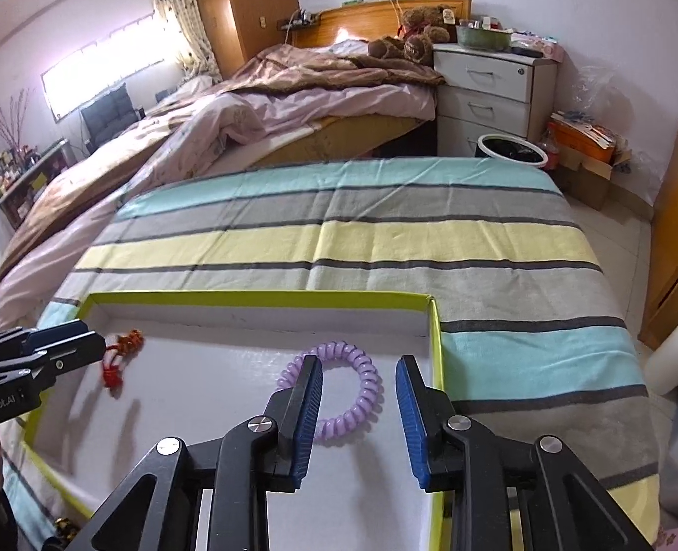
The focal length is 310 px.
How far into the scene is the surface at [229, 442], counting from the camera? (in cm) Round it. 7
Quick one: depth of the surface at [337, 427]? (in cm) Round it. 14
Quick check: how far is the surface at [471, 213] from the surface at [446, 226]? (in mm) 29
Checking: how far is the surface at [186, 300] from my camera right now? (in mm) 186
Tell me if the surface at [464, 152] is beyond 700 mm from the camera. yes
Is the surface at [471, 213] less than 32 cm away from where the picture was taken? yes
